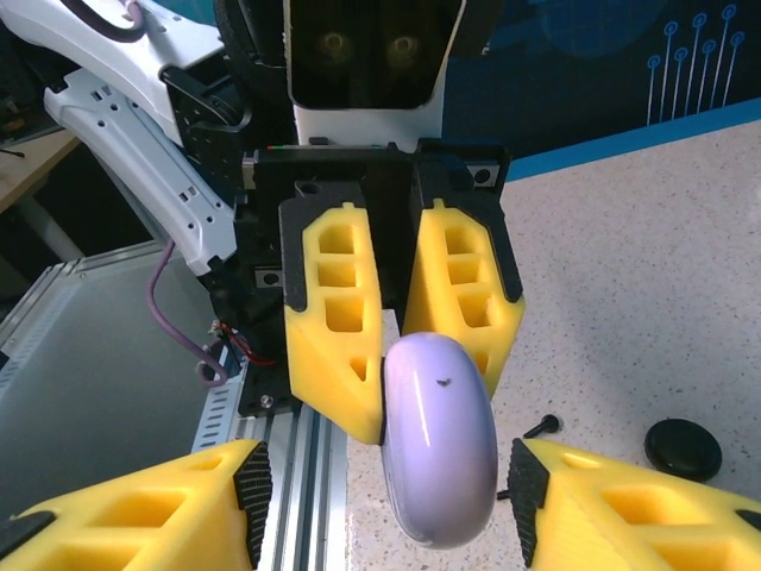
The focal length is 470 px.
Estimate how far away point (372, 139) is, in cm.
16.3
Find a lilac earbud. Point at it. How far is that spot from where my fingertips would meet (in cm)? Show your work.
Where the fingertips would meet: pixel (389, 463), depth ≈ 9.3 cm
Lilac earbud: pixel (440, 443), depth ≈ 8.7 cm
Ahead = object depth - fingertip depth = 8.7 - 9.3 = -0.6 cm
Right of the fingertips ≈ 0.9 cm
Down from the fingertips ≈ -0.6 cm
Distance = sqrt(ahead^2 + right^2 + down^2) = sqrt((-0.6)^2 + 0.9^2 + (-0.6)^2) = 1.2 cm
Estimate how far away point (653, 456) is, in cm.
34.7
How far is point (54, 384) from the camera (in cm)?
62.9
